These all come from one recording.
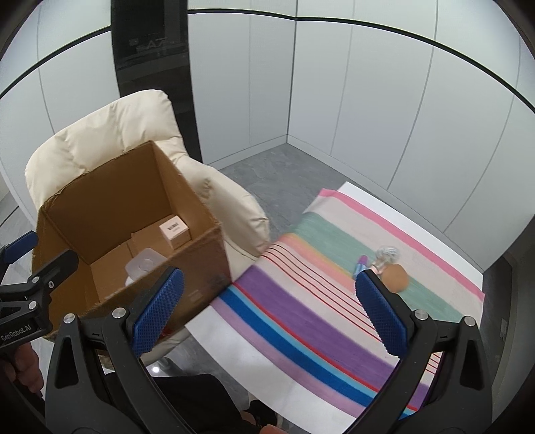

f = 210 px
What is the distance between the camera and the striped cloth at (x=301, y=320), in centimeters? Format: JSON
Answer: {"estimate_cm": 30.0}
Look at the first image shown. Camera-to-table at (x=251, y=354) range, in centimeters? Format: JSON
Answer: {"estimate_cm": 25.9}
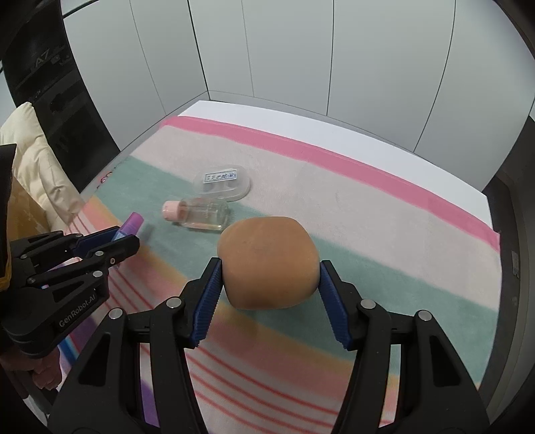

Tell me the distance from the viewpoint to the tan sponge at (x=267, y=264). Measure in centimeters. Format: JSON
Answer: {"estimate_cm": 10.6}
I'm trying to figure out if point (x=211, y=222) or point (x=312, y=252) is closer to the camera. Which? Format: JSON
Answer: {"estimate": "point (x=312, y=252)"}
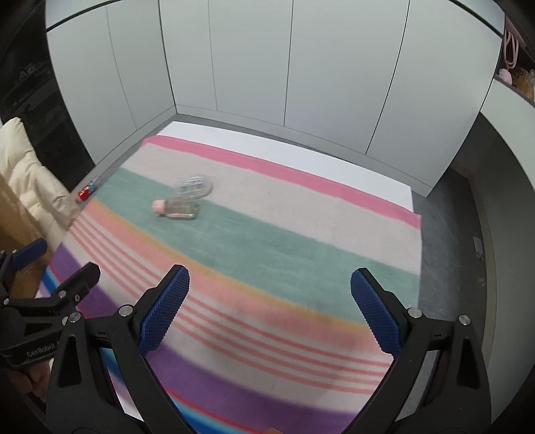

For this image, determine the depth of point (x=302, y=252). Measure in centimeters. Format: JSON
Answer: {"estimate_cm": 24.2}
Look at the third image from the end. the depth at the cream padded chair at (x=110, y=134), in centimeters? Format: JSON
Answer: {"estimate_cm": 42.3}
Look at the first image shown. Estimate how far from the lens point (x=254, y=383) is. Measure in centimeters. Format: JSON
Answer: {"estimate_cm": 22.5}
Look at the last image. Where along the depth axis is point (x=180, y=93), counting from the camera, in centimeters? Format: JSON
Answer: {"estimate_cm": 120.1}
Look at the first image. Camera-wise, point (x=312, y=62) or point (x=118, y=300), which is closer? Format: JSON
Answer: {"estimate": "point (x=118, y=300)"}
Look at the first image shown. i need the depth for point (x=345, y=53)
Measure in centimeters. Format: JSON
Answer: {"estimate_cm": 86.4}
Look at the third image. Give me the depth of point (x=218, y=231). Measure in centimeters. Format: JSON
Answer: {"estimate_cm": 25.6}
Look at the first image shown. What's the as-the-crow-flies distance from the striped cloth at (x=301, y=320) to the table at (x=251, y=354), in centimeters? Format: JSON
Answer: {"estimate_cm": 9.9}
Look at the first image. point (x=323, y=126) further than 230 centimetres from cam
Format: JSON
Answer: {"estimate": false}
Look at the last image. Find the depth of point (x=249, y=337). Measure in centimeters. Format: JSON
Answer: {"estimate_cm": 18.2}
